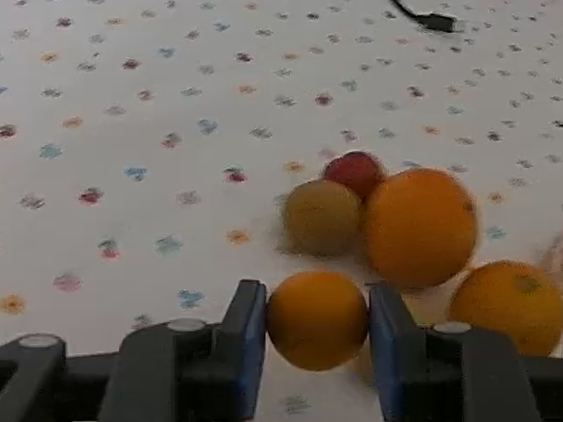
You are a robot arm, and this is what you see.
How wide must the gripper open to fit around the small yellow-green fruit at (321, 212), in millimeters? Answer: 26 mm
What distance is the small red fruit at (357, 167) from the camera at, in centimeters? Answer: 24.8 cm
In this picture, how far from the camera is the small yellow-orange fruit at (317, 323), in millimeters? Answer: 136 mm
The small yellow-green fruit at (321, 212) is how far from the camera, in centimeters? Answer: 22.7 cm
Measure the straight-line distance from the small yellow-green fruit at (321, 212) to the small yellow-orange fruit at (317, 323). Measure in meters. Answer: 0.092 m
